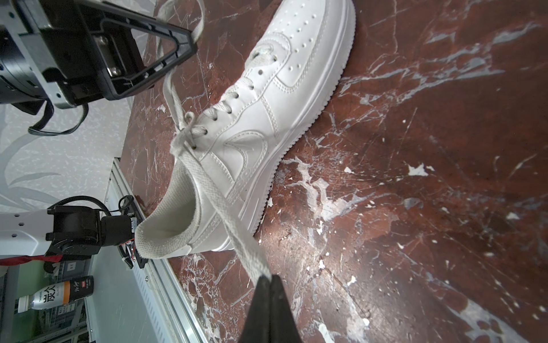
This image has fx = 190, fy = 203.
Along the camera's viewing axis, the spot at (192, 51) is 17 centimeters out.
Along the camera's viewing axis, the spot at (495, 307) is 12 centimeters out.
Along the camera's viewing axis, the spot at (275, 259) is 22 centimeters out.
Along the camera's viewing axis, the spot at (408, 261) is 14 centimeters out.
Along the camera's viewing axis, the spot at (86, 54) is 16 centimeters out.
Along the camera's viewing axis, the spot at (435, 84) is 14 centimeters out.
